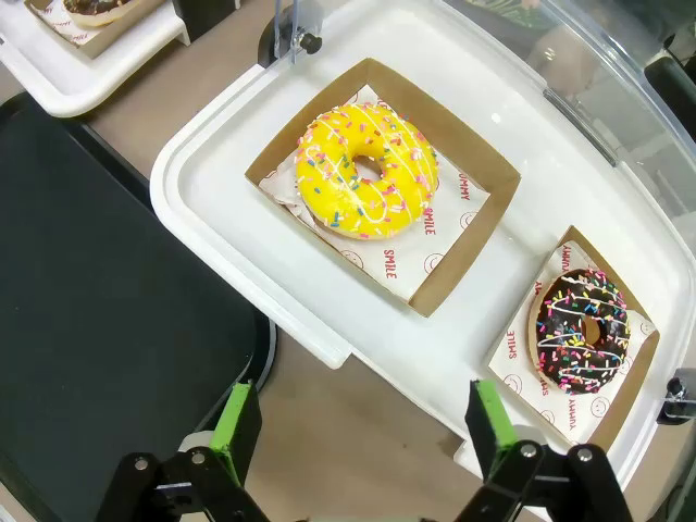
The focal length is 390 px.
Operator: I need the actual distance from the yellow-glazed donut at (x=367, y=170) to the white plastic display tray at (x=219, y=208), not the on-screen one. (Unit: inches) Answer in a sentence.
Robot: The actual distance between the yellow-glazed donut at (x=367, y=170) and the white plastic display tray at (x=219, y=208) is close to 4 inches.
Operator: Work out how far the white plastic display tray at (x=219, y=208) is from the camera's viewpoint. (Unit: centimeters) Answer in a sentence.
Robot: The depth of the white plastic display tray at (x=219, y=208) is 25 centimeters.
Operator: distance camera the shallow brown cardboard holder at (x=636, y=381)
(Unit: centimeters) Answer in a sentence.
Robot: Along the camera's viewing axis, the shallow brown cardboard holder at (x=636, y=381) is 26 centimeters out.
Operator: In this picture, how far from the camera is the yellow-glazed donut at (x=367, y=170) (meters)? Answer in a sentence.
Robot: The estimated depth of the yellow-glazed donut at (x=367, y=170) from the camera is 0.25 meters.
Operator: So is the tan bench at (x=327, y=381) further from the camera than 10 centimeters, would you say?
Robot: Yes
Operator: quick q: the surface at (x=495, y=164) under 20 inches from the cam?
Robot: Yes
